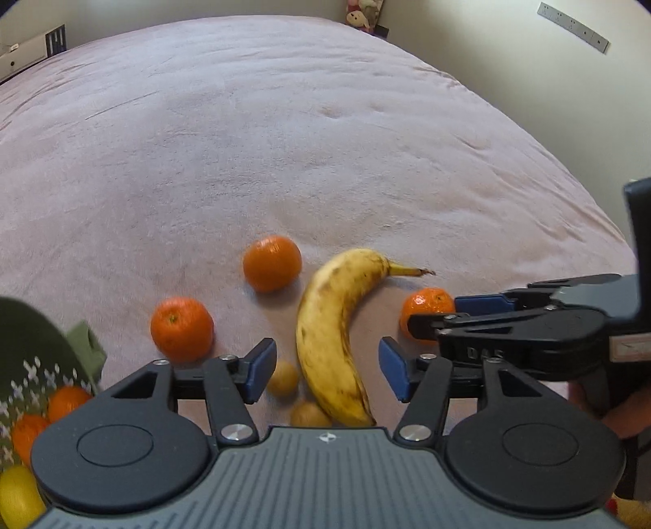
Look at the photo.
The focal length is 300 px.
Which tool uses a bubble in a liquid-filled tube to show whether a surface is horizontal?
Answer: A spirit level uses a bubble to show whether a surface is horizontal.
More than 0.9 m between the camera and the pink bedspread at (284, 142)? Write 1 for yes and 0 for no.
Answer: 0
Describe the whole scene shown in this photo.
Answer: Several orange citrus fruits, a banana and some small yellowish-brown round items lie on a pale pink cloth surface. A dark gripper with blue-tipped fingers fills the bottom, and a second gripper reaches in from the right with a hand near it. A green container holding fruit is at the lower left, and plain pale walls are behind.
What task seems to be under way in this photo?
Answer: Fruit seems to be being picked up with grippers, probably to sort or gather it.
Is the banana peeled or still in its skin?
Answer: The banana is still in its skin.
